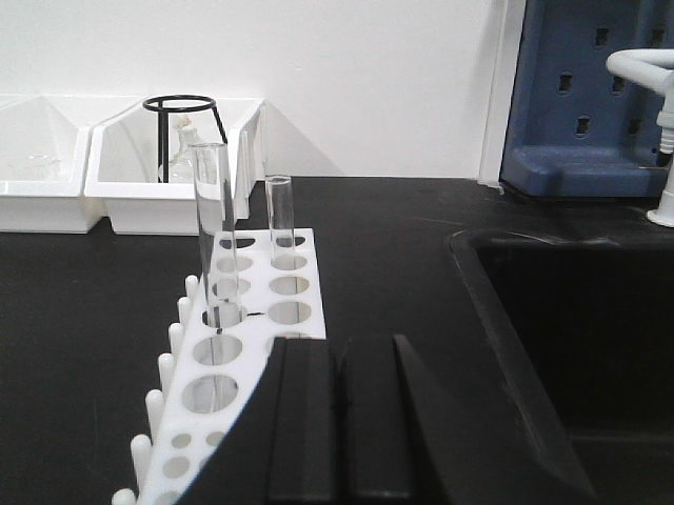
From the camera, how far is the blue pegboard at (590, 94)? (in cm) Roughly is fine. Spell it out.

Sixty-eight centimetres.

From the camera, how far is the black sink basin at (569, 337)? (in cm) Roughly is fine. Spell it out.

Sixty-two centimetres.

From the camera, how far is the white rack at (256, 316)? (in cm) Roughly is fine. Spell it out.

Twenty-seven centimetres.

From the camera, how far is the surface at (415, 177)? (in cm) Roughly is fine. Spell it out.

Seventy-six centimetres.

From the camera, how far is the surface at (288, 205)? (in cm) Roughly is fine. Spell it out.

Thirty-one centimetres.

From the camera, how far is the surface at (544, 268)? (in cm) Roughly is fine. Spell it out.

Fifty-eight centimetres.

